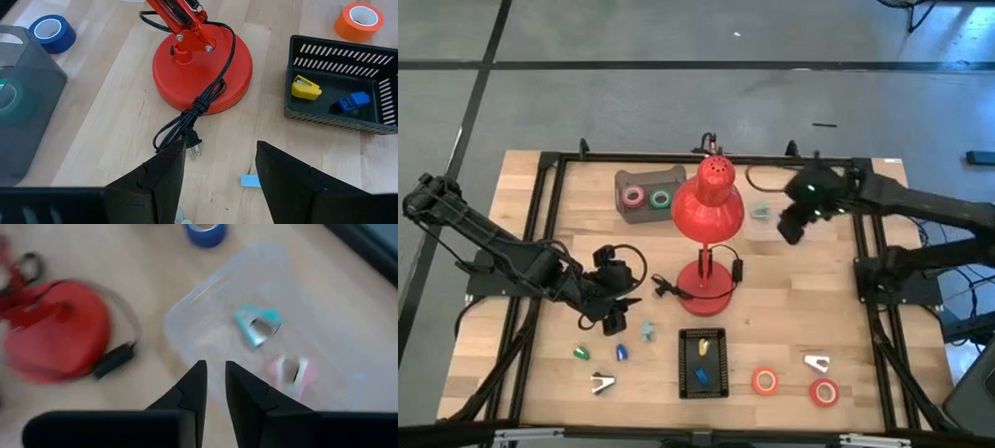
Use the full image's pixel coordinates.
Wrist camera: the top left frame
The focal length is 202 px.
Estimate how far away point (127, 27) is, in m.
0.35
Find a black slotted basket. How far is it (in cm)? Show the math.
Location: (339, 84)
Edges: (338, 126), (349, 43)
Size in the image = sqrt((349 - 338)**2 + (126 - 43)**2) = 84 px
Physical size ~ 11.2 cm
Distance from the camera = focal length * physical size / size in the image = 202 * 11.2 / 84 = 26.9 cm
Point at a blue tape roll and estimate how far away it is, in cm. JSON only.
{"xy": [53, 32], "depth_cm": 32.2}
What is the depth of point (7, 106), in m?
0.22
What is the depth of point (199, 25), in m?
0.22
